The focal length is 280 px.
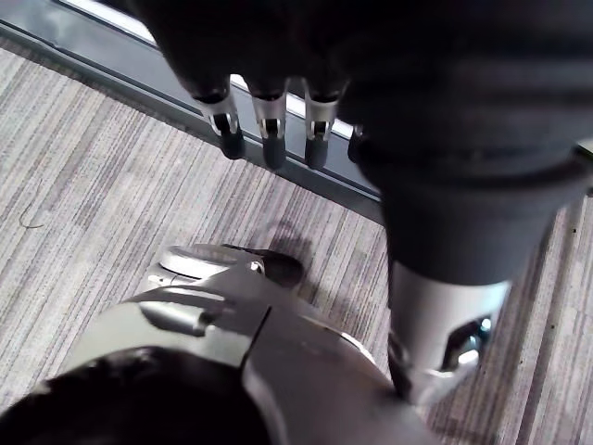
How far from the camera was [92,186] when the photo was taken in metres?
0.534

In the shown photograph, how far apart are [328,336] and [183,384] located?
0.200 ft

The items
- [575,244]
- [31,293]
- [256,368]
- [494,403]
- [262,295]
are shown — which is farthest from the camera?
[575,244]

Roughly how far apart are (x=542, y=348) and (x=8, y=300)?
1050 mm

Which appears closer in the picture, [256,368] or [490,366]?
[256,368]

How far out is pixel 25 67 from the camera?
544 mm

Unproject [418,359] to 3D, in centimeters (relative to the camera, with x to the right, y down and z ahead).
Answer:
(3.5, 3.9, 8.6)

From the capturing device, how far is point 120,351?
0.084 meters

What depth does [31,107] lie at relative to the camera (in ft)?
1.760

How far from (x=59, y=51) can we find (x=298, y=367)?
2.032ft

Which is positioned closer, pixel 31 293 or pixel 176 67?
pixel 176 67

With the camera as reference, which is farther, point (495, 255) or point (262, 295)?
point (262, 295)

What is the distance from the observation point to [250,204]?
22.35 inches

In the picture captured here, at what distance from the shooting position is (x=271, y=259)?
1.821 feet

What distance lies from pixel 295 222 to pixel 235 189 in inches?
5.42

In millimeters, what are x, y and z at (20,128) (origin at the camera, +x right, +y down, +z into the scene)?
(-542, -195, 529)

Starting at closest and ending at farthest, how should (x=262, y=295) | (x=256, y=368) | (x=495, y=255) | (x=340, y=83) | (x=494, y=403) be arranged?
(x=495, y=255)
(x=256, y=368)
(x=340, y=83)
(x=262, y=295)
(x=494, y=403)

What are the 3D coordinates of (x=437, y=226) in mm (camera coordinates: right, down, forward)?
(29, -1, 62)

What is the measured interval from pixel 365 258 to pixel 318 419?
0.522 m

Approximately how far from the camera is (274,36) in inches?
2.99

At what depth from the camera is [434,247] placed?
66 millimetres

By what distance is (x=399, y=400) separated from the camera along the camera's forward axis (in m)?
0.102

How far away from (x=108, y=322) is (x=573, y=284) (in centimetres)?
86.9
